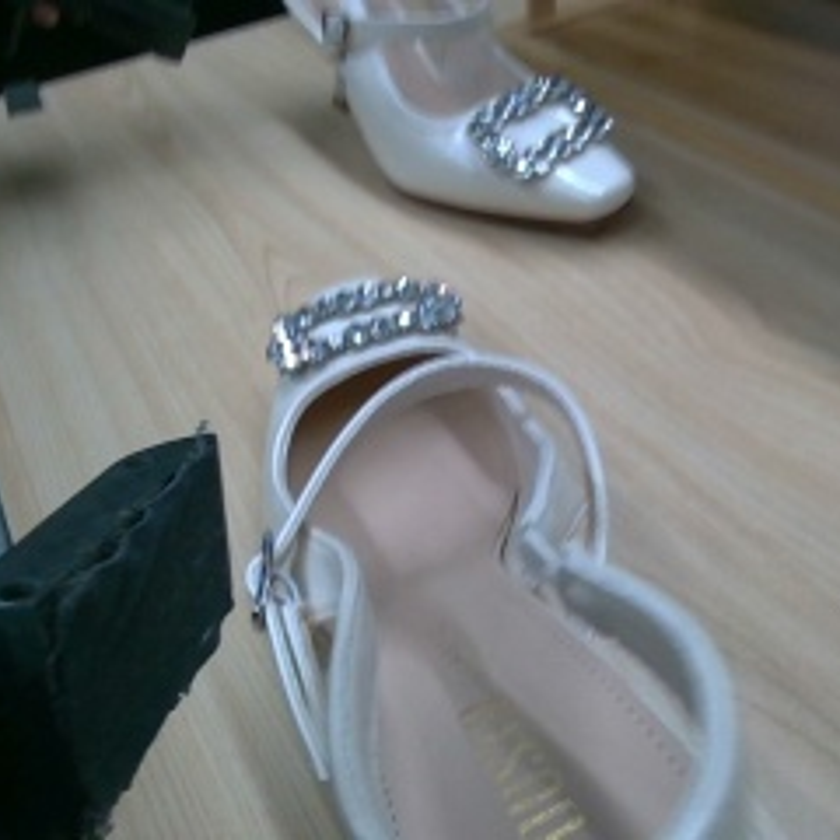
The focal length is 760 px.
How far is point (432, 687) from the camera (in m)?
0.18
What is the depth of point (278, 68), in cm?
48.4
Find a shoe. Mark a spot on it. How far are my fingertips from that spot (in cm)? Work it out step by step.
Where the fingertips would meet: pixel (538, 463), depth ≈ 11.2 cm
Shoe: pixel (509, 684), depth ≈ 18.3 cm
Ahead = object depth - fingertip depth = 18.3 - 11.2 = 7.1 cm
Right of the fingertips ≈ -0.1 cm
Down from the fingertips ≈ 5.7 cm
Total distance = sqrt(ahead^2 + right^2 + down^2) = sqrt(7.1^2 + (-0.1)^2 + 5.7^2) = 9.1 cm
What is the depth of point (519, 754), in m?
0.17
